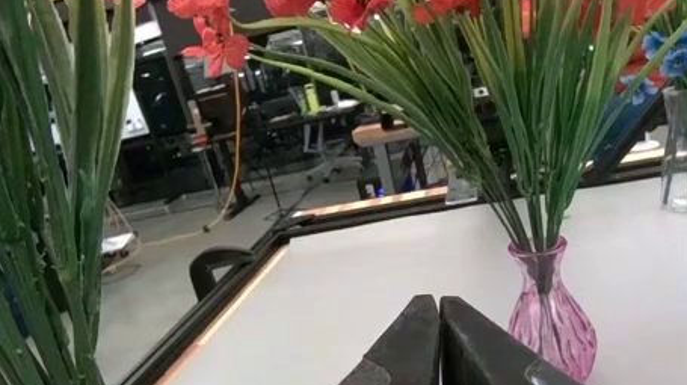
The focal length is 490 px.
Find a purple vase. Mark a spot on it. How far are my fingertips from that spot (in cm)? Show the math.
Where the fingertips would meet: at (437, 321), depth ≈ 11.0 cm
Purple vase: at (553, 328), depth ≈ 32.7 cm
Ahead = object depth - fingertip depth = 32.7 - 11.0 = 21.7 cm
Right of the fingertips ≈ 9.8 cm
Down from the fingertips ≈ 4.3 cm
Distance = √(ahead² + right² + down²) = √(21.7² + 9.8² + 4.3²) = 24.2 cm
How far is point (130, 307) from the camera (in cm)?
300.2
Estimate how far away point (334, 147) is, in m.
4.934
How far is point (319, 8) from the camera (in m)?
0.248
